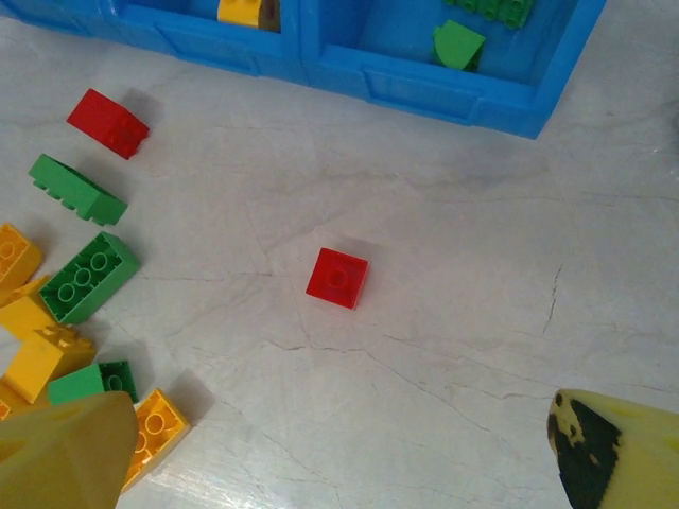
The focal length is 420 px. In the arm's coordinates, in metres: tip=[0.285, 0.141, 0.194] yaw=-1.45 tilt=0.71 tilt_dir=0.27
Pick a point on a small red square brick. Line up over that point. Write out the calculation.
Small red square brick: pixel (337, 278)
Spot straight below the gripper: (378, 375)
Gap right in the image ≈ -0.023 m
Gap up in the image ≈ 0.061 m
Image right, in the arm's axes = (cos(yaw), sin(yaw)) = (cos(-1.45), sin(-1.45)) = (0.121, -0.993)
Image up, in the arm's axes = (-sin(yaw), cos(yaw)) = (0.993, 0.121)
Move = gap right × image right + gap up × image up = -0.023 × (0.121, -0.993) + 0.061 × (0.993, 0.121) = (0.058, 0.030) m
New position = tip + move = (0.285, 0.141) + (0.058, 0.030) = (0.343, 0.171) m
Length of the move = √(0.058² + 0.030²) = 0.065 m
Lined up to begin with (within 0.02 m)? 0.065 ≥ 0.02, so no
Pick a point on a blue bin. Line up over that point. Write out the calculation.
Blue bin: pixel (385, 36)
Spot straight below the gripper: (378, 375)
Gap right in the image ≈ 0.016 m
Gap up in the image ≈ 0.245 m
Image right, in the arm's axes = (cos(yaw), sin(yaw)) = (cos(-1.45), sin(-1.45)) = (0.121, -0.993)
Image up, in the arm's axes = (-sin(yaw), cos(yaw)) = (0.993, 0.121)
Move = gap right × image right + gap up × image up = 0.016 × (0.121, -0.993) + 0.245 × (0.993, 0.121) = (0.245, 0.014) m
New position = tip + move = (0.285, 0.141) + (0.245, 0.014) = (0.530, 0.155) m
Length of the move = √(0.245² + 0.014²) = 0.245 m
Lined up to begin with (within 0.02 m)? 0.245 ≥ 0.02, so no
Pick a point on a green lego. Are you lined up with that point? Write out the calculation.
Green lego: pixel (65, 185)
Spot straight below the gripper: (378, 375)
Gap right in the image ≈ -0.220 m
Gap up in the image ≈ 0.136 m
Image right, in the arm's axes = (cos(yaw), sin(yaw)) = (cos(-1.45), sin(-1.45)) = (0.121, -0.993)
Image up, in the arm's axes = (-sin(yaw), cos(yaw)) = (0.993, 0.121)
Move = gap right × image right + gap up × image up = -0.220 × (0.121, -0.993) + 0.136 × (0.993, 0.121) = (0.108, 0.235) m
New position = tip + move = (0.285, 0.141) + (0.108, 0.235) = (0.393, 0.376) m
Length of the move = √(0.108² + 0.235²) = 0.259 m
Lined up (within 0.02 m)? 0.259 ≥ 0.02, so no
